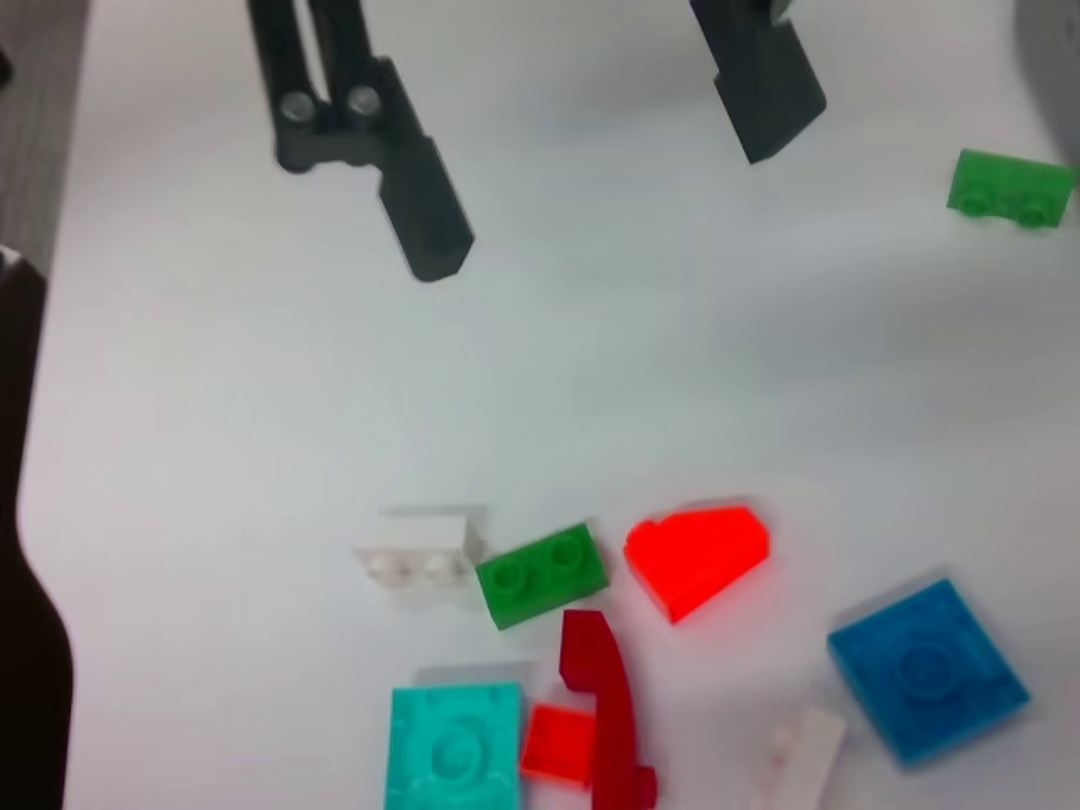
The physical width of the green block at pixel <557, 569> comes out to 1.7 cm.
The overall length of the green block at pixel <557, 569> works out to 3.0 cm.
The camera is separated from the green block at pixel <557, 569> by 25.5 cm.
